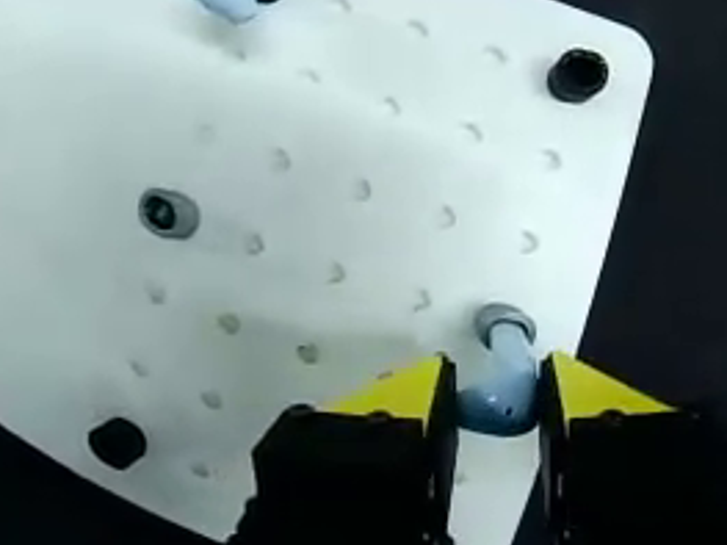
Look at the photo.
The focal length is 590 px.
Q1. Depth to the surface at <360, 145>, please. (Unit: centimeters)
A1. 13.4 centimeters

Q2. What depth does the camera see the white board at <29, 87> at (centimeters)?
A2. 14.0 centimeters

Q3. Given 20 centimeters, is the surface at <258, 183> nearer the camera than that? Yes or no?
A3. yes

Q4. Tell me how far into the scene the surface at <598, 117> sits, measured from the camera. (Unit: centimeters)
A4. 12.9 centimeters

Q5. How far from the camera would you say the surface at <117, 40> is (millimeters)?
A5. 137 millimeters

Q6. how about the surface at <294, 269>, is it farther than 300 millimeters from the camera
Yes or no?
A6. no

